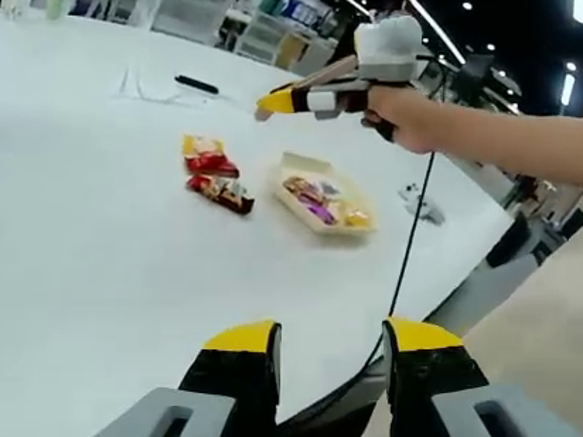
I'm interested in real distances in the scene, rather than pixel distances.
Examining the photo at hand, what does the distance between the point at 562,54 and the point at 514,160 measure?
4.48 metres

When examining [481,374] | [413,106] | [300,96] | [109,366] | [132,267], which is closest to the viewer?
[481,374]

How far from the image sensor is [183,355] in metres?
0.23

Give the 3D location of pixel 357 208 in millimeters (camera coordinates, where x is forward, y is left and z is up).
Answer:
(546, -121, 18)

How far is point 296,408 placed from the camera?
0.773 feet

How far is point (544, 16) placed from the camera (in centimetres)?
199.6

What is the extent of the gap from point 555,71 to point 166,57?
199.54 inches

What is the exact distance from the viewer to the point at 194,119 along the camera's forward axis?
539 millimetres

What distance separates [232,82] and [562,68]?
186.40 inches

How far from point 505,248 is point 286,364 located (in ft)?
11.21

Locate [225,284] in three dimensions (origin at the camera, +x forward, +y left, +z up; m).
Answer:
(0.312, 0.071, -0.072)

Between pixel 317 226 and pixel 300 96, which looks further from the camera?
pixel 317 226

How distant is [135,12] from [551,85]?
558.1 centimetres

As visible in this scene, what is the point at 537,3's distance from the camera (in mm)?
1903

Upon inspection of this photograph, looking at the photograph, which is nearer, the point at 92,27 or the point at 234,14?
the point at 92,27

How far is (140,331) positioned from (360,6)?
5696 mm

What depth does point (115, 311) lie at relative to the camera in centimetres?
22.4

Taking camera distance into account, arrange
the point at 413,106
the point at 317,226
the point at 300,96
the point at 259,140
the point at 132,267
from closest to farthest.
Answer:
the point at 132,267
the point at 413,106
the point at 300,96
the point at 317,226
the point at 259,140

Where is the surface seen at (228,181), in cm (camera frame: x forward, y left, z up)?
(41.9, 9.0, 5.1)

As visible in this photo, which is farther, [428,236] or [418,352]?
[428,236]

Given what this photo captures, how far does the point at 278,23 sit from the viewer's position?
2.75m

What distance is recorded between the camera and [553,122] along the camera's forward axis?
0.740ft

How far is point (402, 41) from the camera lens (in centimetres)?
25.8
